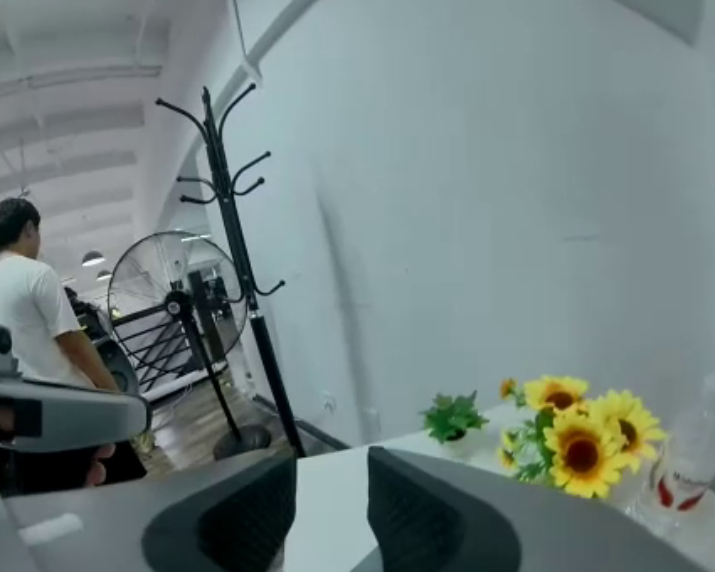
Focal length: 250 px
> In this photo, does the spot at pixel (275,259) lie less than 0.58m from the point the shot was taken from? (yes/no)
no
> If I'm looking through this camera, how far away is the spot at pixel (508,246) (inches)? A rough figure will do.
24in
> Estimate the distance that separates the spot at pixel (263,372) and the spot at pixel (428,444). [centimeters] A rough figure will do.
161cm
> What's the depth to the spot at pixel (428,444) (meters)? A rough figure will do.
0.40m
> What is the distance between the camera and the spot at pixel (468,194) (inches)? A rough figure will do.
25in
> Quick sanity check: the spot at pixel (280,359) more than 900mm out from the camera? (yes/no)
yes
